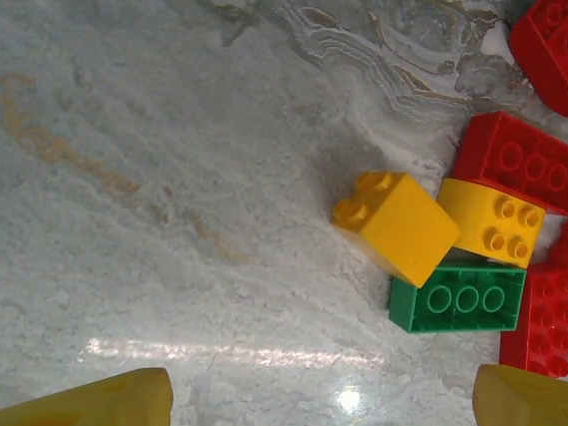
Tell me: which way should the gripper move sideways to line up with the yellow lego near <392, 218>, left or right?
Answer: right
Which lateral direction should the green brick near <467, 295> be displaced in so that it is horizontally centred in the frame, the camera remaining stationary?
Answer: left
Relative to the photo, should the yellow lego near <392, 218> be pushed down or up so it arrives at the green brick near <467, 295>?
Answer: down
